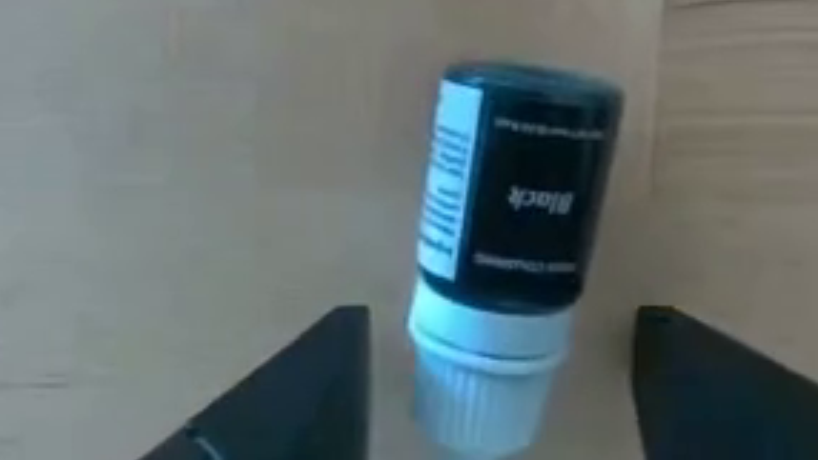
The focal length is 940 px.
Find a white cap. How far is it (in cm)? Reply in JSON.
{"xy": [490, 355], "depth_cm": 9.9}
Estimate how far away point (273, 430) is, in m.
0.074
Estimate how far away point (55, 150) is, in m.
0.112
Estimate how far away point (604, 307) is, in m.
0.114
